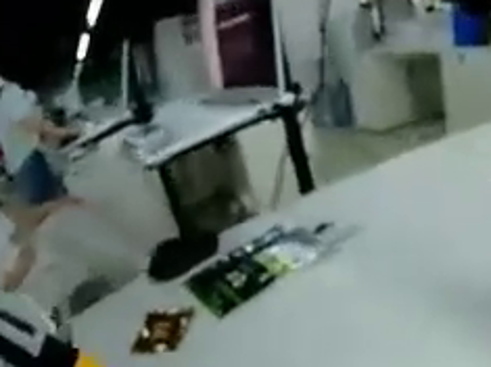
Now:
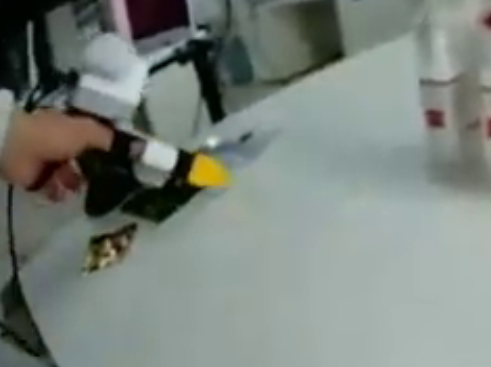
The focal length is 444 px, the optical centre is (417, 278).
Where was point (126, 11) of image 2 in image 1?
[218, 54]
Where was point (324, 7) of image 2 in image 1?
[428, 63]
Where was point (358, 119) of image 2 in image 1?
[442, 230]
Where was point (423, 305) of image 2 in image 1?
out of view
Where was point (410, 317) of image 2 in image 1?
out of view
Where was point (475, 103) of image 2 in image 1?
out of view
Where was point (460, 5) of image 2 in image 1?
out of view
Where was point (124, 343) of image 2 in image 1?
out of view
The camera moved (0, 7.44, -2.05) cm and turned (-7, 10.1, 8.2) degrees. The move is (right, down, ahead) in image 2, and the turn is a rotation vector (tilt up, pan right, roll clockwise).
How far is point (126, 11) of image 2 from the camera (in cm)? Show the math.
Same point in image 1: (218, 54)
Lens distortion: too large to triangulate
Depth by eye ≈ 60.7 cm
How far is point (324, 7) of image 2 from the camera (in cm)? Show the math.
Same point in image 1: (428, 63)
Lens distortion: too large to triangulate
Depth by eye ≈ 301.7 cm
